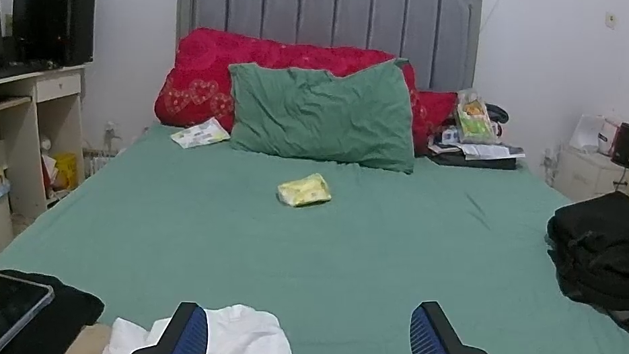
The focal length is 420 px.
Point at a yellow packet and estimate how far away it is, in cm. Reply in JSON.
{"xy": [305, 191], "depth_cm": 100.7}
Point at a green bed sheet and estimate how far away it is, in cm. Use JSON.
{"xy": [368, 258], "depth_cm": 78.2}
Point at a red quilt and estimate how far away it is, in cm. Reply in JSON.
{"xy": [194, 77], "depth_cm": 153.0}
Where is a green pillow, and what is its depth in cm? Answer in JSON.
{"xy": [321, 117], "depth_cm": 133.8}
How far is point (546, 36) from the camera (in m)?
1.94
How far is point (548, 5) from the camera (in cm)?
186.5
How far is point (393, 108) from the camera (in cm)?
129.4
